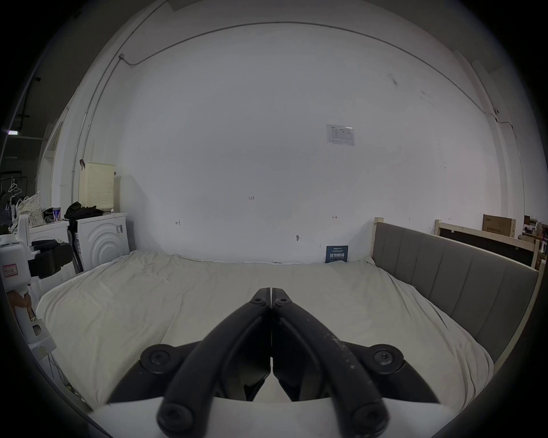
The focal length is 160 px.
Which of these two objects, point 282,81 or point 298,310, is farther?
point 282,81

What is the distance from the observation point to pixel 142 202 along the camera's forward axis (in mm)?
1217

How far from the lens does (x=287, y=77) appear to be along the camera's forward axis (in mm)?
1035

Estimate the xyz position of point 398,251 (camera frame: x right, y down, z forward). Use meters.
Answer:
(0.706, 0.183, 0.734)

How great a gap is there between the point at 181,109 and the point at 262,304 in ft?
5.523

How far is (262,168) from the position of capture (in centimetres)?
113.6

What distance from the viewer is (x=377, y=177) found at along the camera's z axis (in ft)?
3.593

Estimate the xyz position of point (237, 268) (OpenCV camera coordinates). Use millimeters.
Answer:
(-242, 321, 1011)

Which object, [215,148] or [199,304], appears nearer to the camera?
[199,304]

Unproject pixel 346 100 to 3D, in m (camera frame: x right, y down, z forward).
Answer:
(0.603, -1.002, 1.035)

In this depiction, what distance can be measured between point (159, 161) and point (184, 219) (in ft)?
2.005

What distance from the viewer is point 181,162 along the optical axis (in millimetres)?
1157

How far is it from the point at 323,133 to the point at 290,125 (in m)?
0.260

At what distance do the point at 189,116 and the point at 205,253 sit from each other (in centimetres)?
120.2

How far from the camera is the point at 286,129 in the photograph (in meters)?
1.095

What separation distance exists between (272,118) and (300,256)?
1.073 meters

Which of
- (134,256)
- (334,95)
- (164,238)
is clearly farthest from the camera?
(164,238)

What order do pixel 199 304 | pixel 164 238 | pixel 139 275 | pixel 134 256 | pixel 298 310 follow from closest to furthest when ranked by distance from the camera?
pixel 298 310 < pixel 199 304 < pixel 139 275 < pixel 134 256 < pixel 164 238

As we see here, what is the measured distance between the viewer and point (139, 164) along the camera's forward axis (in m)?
1.179

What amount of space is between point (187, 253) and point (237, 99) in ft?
4.469

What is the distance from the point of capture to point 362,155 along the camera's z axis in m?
1.085

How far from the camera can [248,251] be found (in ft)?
3.925

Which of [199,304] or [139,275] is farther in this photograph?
[139,275]
